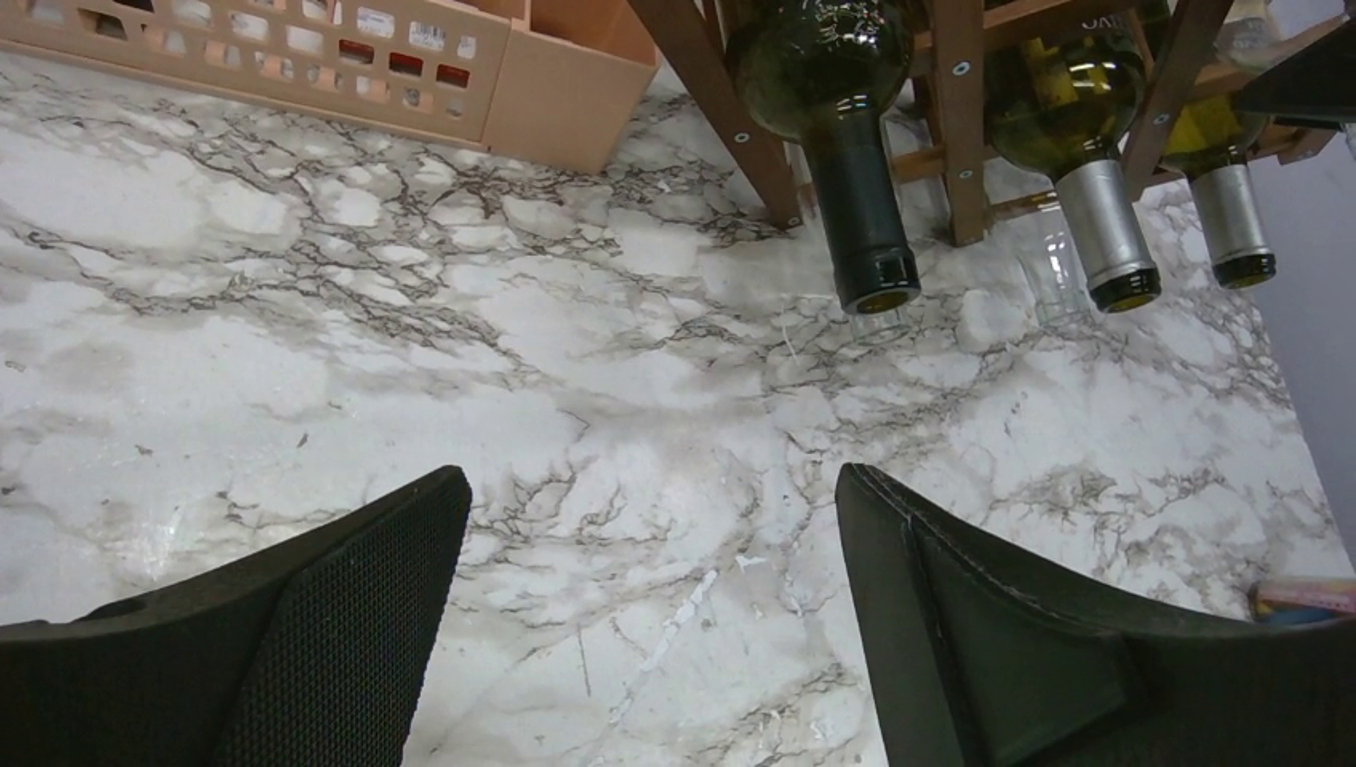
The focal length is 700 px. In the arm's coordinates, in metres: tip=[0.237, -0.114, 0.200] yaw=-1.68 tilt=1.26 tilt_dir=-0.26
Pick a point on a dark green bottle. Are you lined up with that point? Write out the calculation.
Dark green bottle: pixel (856, 176)
Where the gripper would land if lowered straight down: (491, 568)
Error right in the image ≈ 0.093 m
Error up in the image ≈ 0.129 m
Image right, in the arm's axes = (cos(yaw), sin(yaw)) = (cos(-1.68), sin(-1.68)) = (-0.109, -0.994)
Image up, in the arm's axes = (-sin(yaw), cos(yaw)) = (0.994, -0.109)
Move = error right × image right + error up × image up = 0.093 × (-0.109, -0.994) + 0.129 × (0.994, -0.109) = (0.118, -0.107) m
Goal = tip + move = (0.237, -0.114) + (0.118, -0.107) = (0.355, -0.221) m
Distance to move = √(0.118² + (-0.107)²) = 0.159 m
Lined up (within 0.02 m)? 0.159 ≥ 0.02, so no
